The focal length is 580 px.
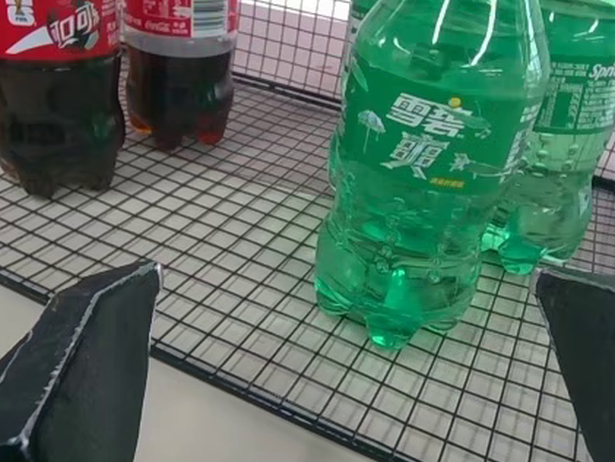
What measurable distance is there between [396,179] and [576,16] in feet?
0.38

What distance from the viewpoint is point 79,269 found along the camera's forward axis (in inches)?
9.79

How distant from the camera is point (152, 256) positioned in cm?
26.5

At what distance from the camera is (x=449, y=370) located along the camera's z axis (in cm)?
22.6

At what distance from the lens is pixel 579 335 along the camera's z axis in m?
0.09

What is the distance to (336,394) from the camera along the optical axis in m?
0.21

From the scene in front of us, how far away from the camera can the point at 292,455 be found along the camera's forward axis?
18.5 cm

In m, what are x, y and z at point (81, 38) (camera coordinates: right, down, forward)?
(-0.103, -0.087, 0.258)

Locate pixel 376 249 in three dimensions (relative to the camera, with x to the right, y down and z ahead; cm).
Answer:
(2.5, 0.7, 21.0)

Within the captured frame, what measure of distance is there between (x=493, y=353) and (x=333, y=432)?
83 millimetres

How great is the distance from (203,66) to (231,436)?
0.22 metres

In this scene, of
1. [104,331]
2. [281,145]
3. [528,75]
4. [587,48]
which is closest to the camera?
[104,331]

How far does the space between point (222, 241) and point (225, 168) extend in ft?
0.27

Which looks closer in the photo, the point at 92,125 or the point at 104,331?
the point at 104,331

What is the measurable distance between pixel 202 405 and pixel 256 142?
0.736 feet

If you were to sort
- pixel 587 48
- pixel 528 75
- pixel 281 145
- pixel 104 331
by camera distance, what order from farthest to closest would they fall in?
pixel 281 145 > pixel 587 48 > pixel 528 75 > pixel 104 331

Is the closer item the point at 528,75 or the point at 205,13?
the point at 528,75

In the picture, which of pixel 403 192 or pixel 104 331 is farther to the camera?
pixel 403 192

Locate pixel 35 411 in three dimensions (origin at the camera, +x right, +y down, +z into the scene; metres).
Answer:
(-0.029, 0.019, 0.061)

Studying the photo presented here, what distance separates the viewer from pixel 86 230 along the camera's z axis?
27.5 cm

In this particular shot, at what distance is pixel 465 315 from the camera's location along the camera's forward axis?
10.14 inches

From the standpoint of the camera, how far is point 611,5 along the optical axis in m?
0.23

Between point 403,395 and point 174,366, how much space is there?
0.276 feet
